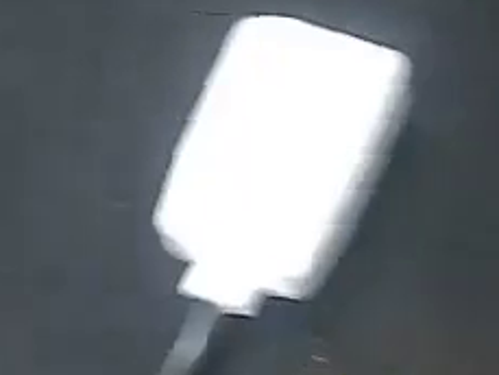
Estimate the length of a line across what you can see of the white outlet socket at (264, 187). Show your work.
Actual size ≈ 5.6 cm
Edge pixels: (212, 303), (335, 31)
Size in pixels = √((335 − 212)² + (303 − 31)²) = 299 px
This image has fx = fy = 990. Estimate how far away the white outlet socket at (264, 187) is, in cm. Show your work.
Distance from the camera = focal length × actual size ÷ size in pixels = 990 × 5.6 ÷ 299 = 18.5 cm
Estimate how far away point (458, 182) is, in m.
0.192
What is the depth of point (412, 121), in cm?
19.8
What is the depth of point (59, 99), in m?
0.219
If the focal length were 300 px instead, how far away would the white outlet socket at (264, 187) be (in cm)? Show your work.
Distance from the camera = focal length × actual size ÷ size in pixels = 300 × 5.6 ÷ 299 = 5.6 cm
